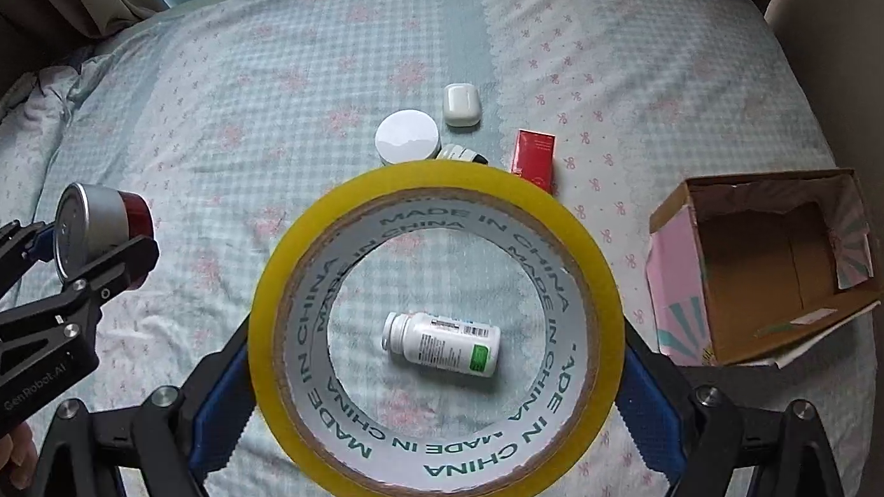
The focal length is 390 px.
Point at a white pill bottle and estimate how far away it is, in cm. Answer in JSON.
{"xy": [442, 343], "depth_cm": 33.3}
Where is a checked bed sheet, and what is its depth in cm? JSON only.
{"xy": [210, 125], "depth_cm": 51.1}
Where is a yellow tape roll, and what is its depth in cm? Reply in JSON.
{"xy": [279, 309], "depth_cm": 8.9}
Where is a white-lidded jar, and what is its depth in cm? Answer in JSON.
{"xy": [407, 139], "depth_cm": 40.9}
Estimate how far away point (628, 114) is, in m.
0.45
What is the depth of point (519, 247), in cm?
10.5
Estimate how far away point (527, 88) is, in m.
0.47
